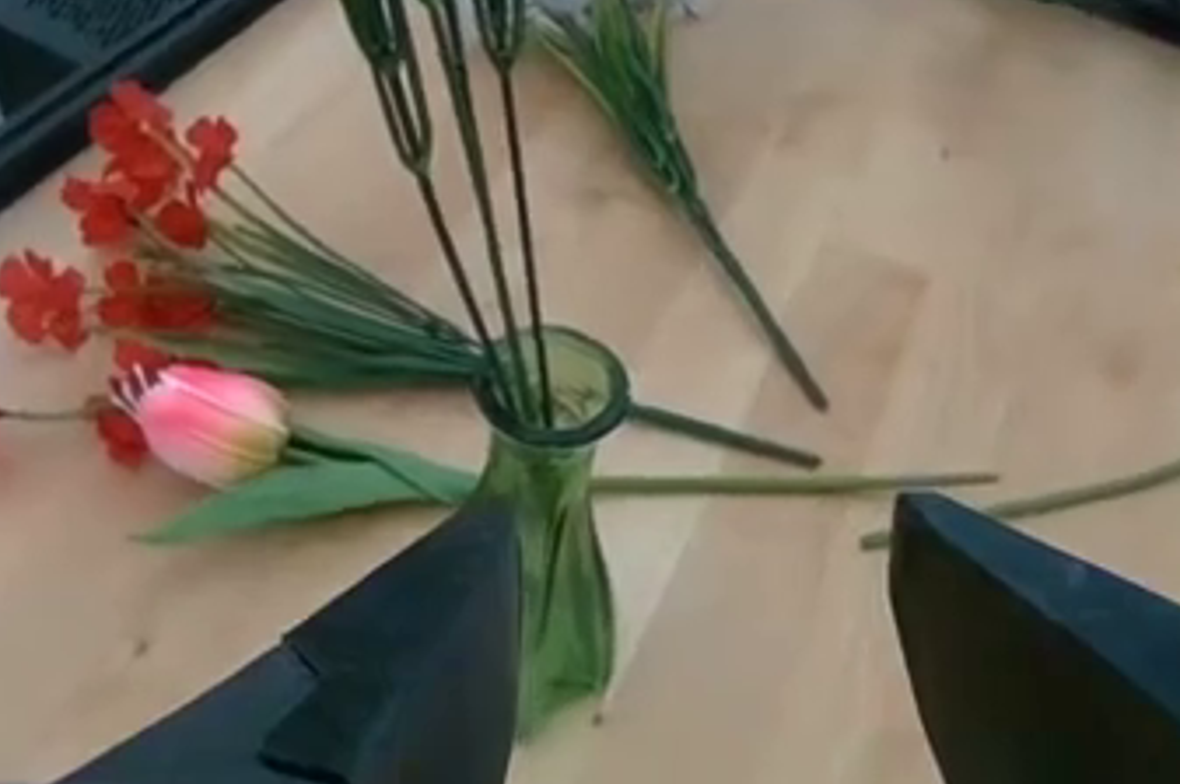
Width of the pink bud at (211,411) please. [cm] No need to be exact. Roughly 4 cm
The green vase and the pink bud at (211,411): which of them is farther from the lens? The pink bud
Any idea how far the green vase at (537,470) is from the pink bud at (211,411)? [cm] No need to be exact. Roughly 14 cm
